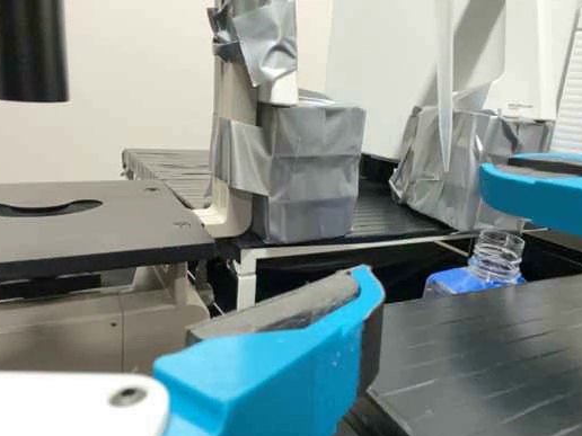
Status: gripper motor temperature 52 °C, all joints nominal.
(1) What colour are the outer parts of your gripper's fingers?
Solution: Bright blue
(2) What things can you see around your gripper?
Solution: A clear bottle, tape-wrapped blocks, dark tabletops and stands
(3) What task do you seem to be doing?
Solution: I seem to be reaching towards a clear plastic bottle, perhaps to pick it up.
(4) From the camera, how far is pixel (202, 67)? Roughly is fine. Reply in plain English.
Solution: About 45 inches from the camera.
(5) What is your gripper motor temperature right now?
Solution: 52 °C
